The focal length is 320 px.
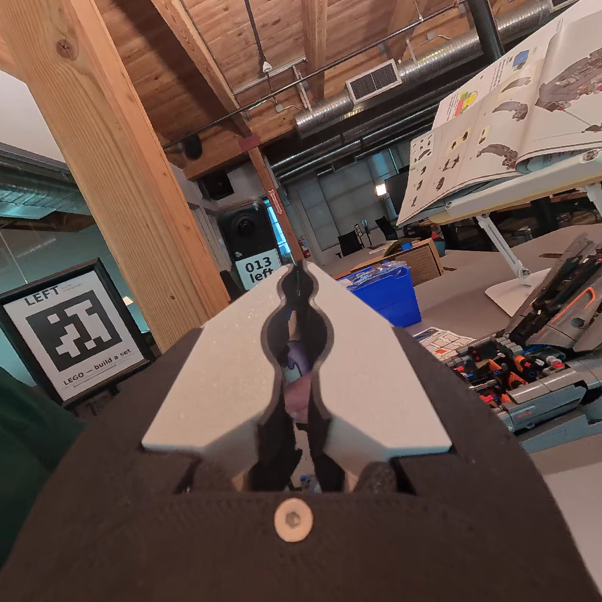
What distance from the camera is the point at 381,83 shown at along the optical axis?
4.373 meters

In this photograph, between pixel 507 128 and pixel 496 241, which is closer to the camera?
pixel 507 128

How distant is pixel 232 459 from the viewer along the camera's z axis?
6.8 centimetres

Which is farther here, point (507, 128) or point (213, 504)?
point (507, 128)

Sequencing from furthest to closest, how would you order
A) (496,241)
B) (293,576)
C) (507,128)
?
1. (496,241)
2. (507,128)
3. (293,576)

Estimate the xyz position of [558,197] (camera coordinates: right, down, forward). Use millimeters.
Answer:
(1793, -717, 2258)

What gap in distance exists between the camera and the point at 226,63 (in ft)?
12.634

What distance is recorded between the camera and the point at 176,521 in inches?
1.94

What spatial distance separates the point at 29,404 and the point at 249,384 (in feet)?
1.280

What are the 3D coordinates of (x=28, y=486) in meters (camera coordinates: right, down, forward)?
(-0.245, 0.167, 0.291)

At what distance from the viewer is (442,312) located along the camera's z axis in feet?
1.955

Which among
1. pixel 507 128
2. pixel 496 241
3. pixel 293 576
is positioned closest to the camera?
pixel 293 576

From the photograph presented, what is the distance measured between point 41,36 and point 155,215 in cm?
44.9

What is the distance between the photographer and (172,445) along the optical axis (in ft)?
0.209

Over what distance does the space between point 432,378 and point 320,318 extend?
3.6cm

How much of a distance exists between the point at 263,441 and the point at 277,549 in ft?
0.085

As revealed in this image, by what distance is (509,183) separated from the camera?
1.401 ft

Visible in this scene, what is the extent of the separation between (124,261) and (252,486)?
743mm

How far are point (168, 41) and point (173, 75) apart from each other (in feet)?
1.603

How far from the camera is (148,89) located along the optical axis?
146.10 inches

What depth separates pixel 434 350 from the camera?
1.528 ft

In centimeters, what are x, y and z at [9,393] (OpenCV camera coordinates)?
(-30.1, 9.6, 33.3)
